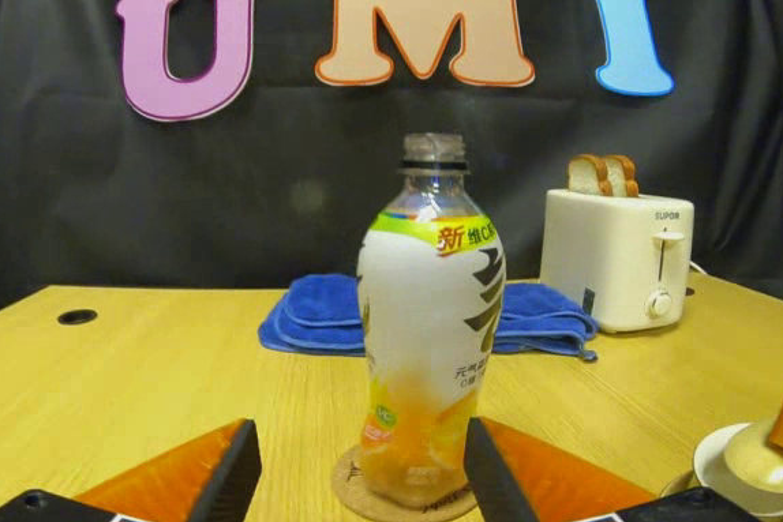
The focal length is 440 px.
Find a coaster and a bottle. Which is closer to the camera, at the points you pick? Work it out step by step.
Coaster: at (388, 513), depth ≈ 17.8 cm
Bottle: at (429, 325), depth ≈ 14.8 cm
Comparison: 14.8 < 17.8
Closer: bottle
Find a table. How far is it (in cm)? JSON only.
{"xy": [66, 393], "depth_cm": 28.3}
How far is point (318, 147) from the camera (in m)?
0.639
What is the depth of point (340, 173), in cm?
64.9
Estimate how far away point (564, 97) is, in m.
0.635
